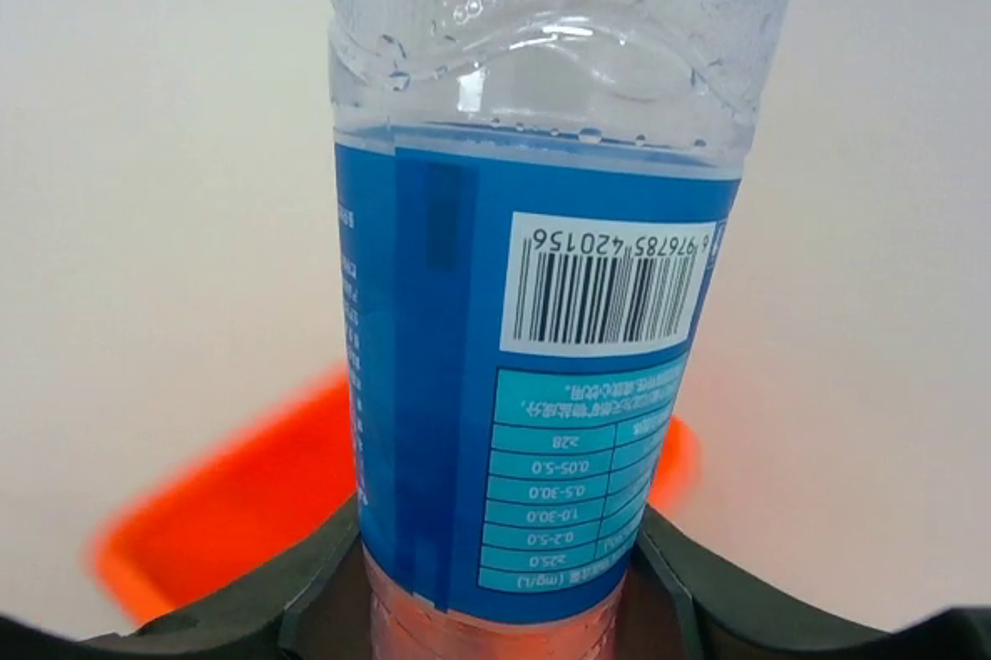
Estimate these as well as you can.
the blue-labelled bottle distance from fingertips (cm) = 9.4
